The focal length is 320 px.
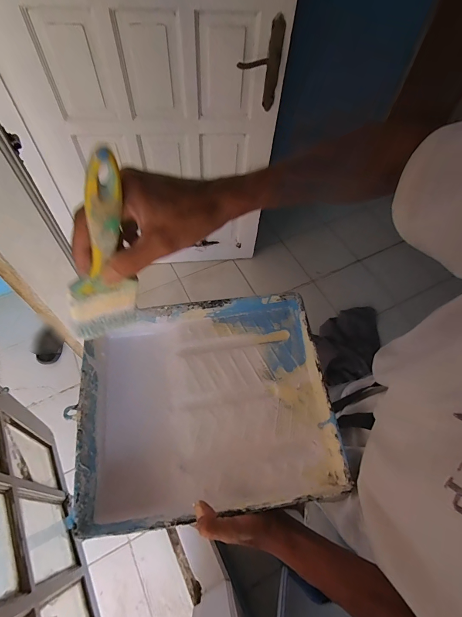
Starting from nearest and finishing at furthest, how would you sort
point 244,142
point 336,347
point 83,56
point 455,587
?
point 455,587
point 83,56
point 244,142
point 336,347

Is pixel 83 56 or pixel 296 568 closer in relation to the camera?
pixel 296 568

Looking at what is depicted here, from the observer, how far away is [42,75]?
0.991 metres

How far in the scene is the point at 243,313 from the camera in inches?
21.57

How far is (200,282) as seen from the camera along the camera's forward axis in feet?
5.699

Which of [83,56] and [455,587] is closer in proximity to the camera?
[455,587]

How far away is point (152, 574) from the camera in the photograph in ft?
3.827

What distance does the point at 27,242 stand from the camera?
47.1 centimetres

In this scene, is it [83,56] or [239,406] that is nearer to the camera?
[239,406]

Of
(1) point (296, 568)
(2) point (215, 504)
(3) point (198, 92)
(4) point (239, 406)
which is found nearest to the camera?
(1) point (296, 568)

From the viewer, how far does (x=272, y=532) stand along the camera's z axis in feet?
1.257

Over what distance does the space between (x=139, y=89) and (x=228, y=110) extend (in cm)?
30.3

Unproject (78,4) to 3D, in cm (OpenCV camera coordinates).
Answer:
(-41.1, -82.0, 86.7)

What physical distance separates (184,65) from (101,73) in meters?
0.264

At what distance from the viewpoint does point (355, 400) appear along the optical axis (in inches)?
21.76

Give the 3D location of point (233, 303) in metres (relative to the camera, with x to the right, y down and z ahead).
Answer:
(0.004, -0.009, 0.527)

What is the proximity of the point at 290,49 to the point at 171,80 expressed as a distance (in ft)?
1.269

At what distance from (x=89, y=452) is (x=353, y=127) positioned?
4.261 ft

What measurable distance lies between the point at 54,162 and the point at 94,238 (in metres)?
1.269

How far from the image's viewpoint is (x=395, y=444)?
1.055 ft

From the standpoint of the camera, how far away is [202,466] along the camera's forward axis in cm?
44.7

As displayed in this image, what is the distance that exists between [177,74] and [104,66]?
22.2 centimetres

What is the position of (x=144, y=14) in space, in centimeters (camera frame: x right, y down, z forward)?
(-24.4, -82.5, 90.3)
